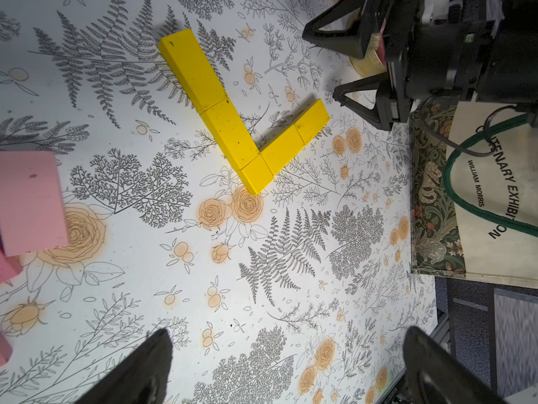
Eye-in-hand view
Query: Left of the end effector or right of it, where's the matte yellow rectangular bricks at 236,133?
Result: left
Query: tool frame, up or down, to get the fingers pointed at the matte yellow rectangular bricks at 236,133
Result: up
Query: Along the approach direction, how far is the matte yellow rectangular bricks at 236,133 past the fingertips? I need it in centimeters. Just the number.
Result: 17.7
